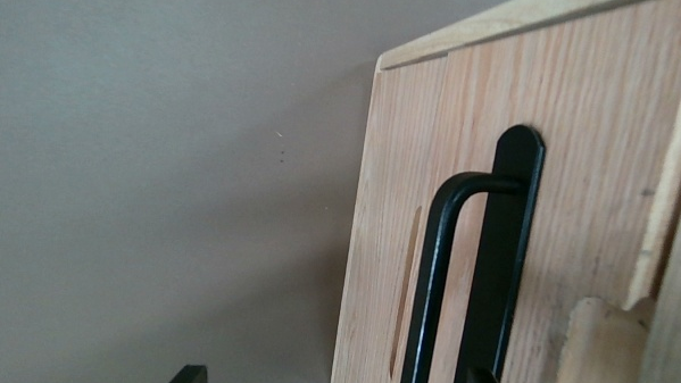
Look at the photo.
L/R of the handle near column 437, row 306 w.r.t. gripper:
Right.
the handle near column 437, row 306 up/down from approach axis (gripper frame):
Up by 1.7 centimeters.
